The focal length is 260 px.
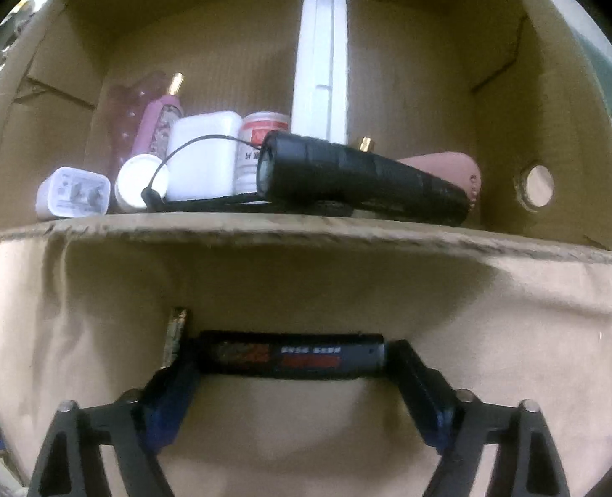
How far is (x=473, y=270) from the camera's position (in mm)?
117

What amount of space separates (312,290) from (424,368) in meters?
0.06

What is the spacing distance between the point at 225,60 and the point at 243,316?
0.16 m

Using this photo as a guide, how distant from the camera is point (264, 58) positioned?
13.3 cm

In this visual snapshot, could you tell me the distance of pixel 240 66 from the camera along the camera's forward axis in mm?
134

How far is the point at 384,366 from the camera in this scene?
9.8cm

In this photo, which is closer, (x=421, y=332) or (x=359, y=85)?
(x=421, y=332)

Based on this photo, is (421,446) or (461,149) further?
(461,149)

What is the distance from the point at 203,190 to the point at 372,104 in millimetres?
106

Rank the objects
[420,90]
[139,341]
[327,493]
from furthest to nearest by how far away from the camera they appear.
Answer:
1. [420,90]
2. [139,341]
3. [327,493]

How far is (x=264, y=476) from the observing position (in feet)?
0.28

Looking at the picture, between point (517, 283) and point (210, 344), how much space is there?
16.7 cm

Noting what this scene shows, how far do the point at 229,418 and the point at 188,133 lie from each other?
0.14 metres

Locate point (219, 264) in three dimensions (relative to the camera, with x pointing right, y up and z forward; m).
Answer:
(-0.041, -0.007, 0.120)

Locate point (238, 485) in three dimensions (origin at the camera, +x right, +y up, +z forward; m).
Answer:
(-0.032, -0.113, 0.082)

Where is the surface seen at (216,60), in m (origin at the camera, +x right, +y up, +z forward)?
(-0.058, 0.130, 0.134)

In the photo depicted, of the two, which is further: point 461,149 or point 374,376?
point 461,149

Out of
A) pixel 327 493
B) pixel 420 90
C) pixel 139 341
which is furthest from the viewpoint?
pixel 420 90

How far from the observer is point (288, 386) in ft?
0.33

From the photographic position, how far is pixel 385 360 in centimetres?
9.9

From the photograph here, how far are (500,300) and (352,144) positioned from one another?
0.389ft

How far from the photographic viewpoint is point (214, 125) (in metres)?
0.11

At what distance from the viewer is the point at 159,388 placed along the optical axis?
0.07 m
